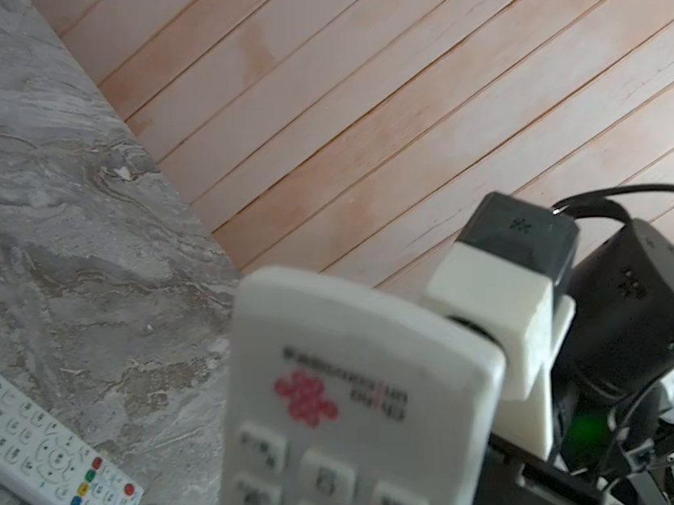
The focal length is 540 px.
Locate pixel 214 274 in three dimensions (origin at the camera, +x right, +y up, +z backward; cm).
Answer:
(-14.6, -2.4, -72.7)

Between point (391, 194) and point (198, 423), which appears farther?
point (391, 194)

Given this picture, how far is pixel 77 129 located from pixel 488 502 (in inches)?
24.47

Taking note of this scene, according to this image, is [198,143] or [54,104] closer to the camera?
[54,104]

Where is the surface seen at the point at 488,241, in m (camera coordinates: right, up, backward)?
(0.042, 0.003, -0.144)

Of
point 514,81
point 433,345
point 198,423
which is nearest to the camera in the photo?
point 433,345

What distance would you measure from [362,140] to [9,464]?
51.9cm

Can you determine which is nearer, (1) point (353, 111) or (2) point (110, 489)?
(2) point (110, 489)

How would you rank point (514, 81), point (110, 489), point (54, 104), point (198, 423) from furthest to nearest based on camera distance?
1. point (514, 81)
2. point (54, 104)
3. point (198, 423)
4. point (110, 489)

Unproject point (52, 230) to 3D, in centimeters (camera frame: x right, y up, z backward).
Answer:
(-25.6, 2.2, -55.9)

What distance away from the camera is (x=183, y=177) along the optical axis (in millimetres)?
831

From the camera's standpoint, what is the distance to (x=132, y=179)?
27.20 inches

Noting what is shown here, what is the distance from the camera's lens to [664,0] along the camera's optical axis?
2.068ft

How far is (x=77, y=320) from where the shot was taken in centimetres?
53.1

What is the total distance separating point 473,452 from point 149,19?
799 mm

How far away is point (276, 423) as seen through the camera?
0.098 metres

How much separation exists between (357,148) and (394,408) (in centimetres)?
70.3

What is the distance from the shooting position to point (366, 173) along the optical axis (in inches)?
30.76

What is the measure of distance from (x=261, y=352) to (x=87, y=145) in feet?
2.080

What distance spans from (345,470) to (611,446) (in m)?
0.194

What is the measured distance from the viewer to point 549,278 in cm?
13.4

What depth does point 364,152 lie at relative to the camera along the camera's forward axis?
0.772 meters

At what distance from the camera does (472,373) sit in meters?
0.083
